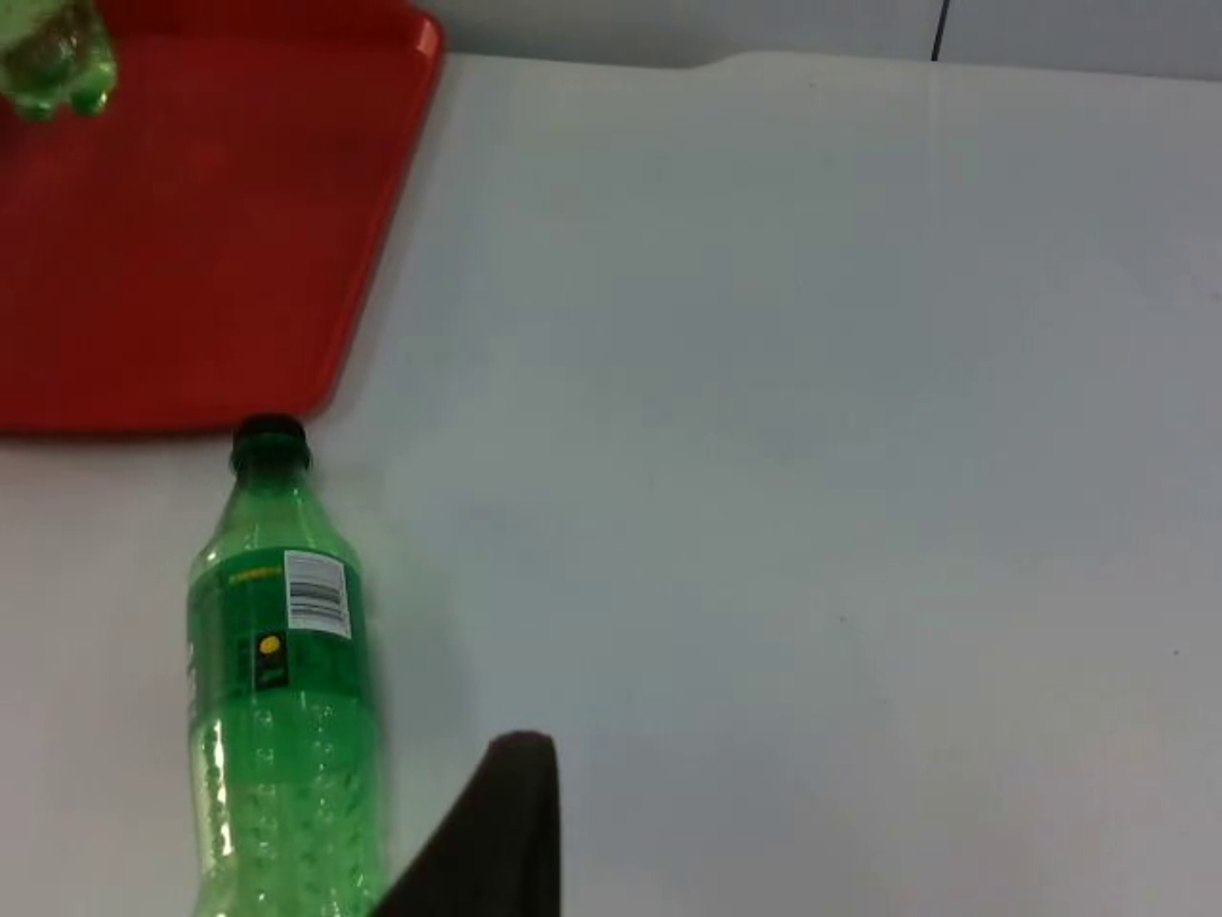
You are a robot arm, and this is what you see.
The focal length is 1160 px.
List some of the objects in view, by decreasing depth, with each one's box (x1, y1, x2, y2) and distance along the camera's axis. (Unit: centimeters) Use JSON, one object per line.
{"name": "red tray", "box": [0, 0, 441, 434], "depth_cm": 59.3}
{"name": "green plastic bottle", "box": [187, 415, 384, 917], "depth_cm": 36.7}

